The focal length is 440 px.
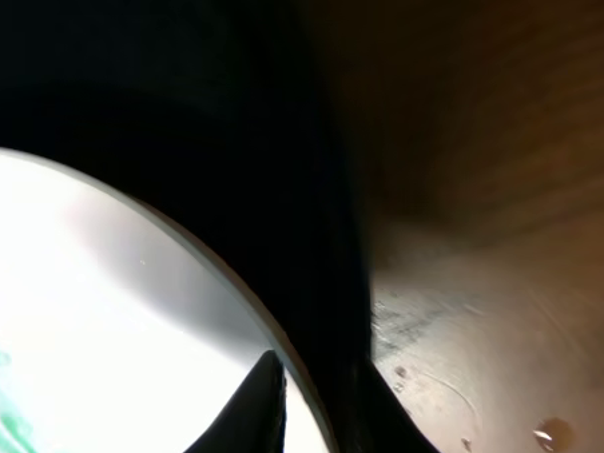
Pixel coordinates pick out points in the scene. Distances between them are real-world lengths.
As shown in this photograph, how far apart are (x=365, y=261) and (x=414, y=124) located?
40mm

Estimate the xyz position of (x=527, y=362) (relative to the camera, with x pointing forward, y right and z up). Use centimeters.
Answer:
(12.3, 6.5, -3.9)

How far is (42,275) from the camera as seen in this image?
0.139 m

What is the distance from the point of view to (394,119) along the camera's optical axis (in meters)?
0.115

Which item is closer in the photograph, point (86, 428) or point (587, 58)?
point (587, 58)

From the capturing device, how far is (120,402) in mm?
143

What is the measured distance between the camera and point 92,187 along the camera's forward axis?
0.129 meters

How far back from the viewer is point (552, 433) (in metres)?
0.126

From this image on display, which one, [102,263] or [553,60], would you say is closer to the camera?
[553,60]

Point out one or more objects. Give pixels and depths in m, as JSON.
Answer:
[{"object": "white plate", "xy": [43, 297], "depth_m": 0.140}]

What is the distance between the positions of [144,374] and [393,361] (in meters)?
0.079

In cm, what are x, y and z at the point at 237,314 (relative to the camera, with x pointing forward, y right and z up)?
(12.9, -1.9, -2.6)

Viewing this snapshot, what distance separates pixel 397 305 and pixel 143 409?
8.9cm

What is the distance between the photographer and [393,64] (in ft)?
0.369

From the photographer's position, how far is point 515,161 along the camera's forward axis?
0.369 feet

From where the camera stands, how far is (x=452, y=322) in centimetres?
12.4

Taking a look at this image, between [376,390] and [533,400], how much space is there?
0.080 metres
